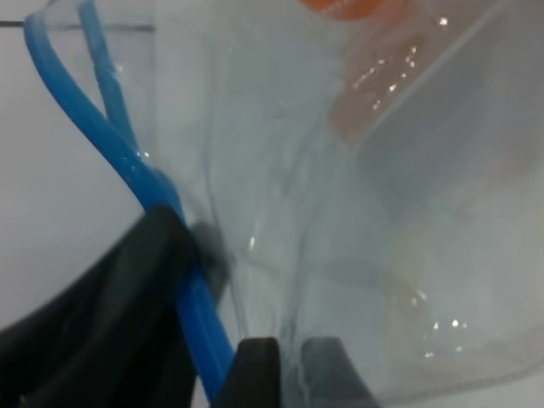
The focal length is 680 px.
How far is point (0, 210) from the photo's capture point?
0.81 m

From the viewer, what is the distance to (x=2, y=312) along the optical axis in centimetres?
92.0

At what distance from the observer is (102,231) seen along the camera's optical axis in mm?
880

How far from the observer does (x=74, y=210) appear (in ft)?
2.75

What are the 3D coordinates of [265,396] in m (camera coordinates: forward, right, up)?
(0.095, -0.001, -0.027)

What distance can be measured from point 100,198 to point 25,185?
8.9cm

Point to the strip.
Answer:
[126, 150]

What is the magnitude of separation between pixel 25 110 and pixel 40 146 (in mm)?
50

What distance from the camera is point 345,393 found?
0.10 metres

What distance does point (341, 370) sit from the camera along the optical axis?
103 mm

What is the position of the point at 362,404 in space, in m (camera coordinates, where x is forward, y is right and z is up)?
(0.093, 0.012, -0.027)

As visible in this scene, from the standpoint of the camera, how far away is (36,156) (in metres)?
0.77

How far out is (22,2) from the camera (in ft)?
2.13

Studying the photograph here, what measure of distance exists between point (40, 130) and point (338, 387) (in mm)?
707
